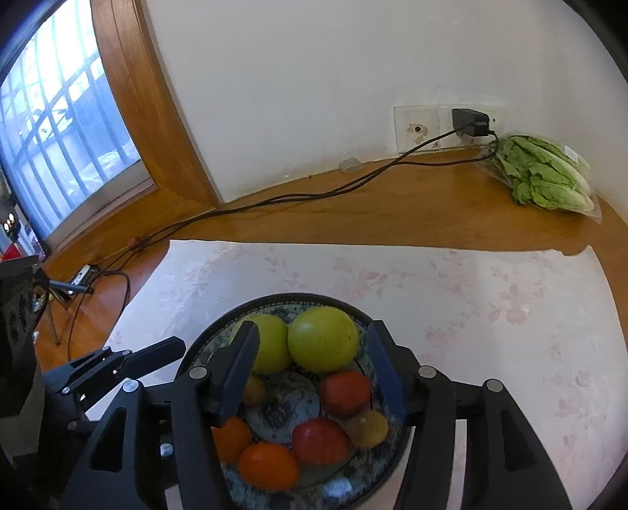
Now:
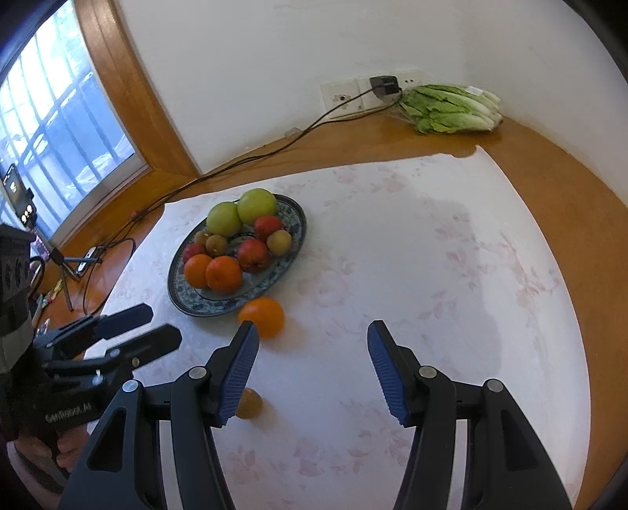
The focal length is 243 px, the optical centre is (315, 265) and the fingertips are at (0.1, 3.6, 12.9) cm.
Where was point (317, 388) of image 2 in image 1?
out of view
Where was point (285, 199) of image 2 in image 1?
[357, 314]
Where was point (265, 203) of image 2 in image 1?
[343, 345]
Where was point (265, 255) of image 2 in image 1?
[343, 456]
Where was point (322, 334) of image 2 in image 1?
out of view
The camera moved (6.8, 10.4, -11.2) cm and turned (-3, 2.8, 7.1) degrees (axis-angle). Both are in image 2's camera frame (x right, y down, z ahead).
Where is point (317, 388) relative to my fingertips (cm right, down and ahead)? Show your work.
Match in image 1: out of view, so can't triangulate
Depth ≈ 15.5 cm
Right of the camera ≈ 0.1 cm
Down from the camera ≈ 8.7 cm
Offset = (right, down, depth) − fingertips = (0.1, 8.7, 15.5) − (0.1, 3.6, 12.9) = (0.0, 5.1, 2.6) cm
Between the fingers? no
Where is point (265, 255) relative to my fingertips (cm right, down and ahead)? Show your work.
Match in image 1: (343, 456)
Lens distortion: too large to triangulate
Depth ≈ 21.9 cm
Right of the camera = (x − centre x) × depth / focal length = (265 − 315) × 21.9 / 243 = -4.5 cm
Down from the camera = (y − centre y) × depth / focal length = (255 − 265) × 21.9 / 243 = -0.9 cm
Offset = (right, down, depth) − fingertips = (-4.5, -0.9, 21.9) − (0.1, 3.6, 12.9) = (-4.6, -4.5, 9.0) cm
Between the fingers? no
